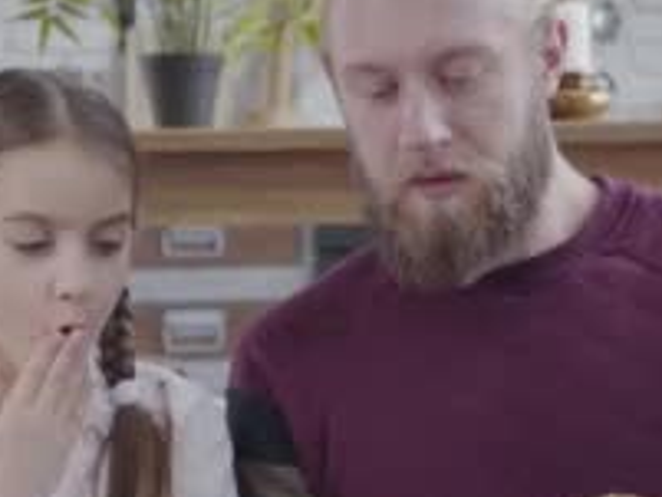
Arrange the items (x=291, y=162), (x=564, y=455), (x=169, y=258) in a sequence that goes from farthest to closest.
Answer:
(x=169, y=258) > (x=291, y=162) > (x=564, y=455)

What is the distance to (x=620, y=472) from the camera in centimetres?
168

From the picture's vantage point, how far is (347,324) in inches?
70.8

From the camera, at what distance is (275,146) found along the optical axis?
9.88ft

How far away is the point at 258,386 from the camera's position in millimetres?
1821

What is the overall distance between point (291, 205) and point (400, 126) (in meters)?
1.34

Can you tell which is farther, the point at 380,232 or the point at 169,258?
the point at 169,258

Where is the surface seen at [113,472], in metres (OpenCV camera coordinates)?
(-0.16, 0.17, 1.71)

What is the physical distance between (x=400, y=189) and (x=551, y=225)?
0.14m

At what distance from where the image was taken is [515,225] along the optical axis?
1.77 meters

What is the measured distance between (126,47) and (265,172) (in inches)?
19.4

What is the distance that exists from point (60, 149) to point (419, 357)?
31cm

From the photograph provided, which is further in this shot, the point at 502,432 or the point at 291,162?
the point at 291,162

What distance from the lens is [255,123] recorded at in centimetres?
359

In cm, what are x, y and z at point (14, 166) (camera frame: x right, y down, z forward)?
(-24, -6, 173)

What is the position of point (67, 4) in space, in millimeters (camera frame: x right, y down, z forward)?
(-369, -340, 3255)

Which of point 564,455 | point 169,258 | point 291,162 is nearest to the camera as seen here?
point 564,455

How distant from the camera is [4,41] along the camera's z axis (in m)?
6.20

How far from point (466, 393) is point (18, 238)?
1.15 feet

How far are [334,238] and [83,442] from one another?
3.55 metres

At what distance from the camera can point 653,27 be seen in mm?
6235

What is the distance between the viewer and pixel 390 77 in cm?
172
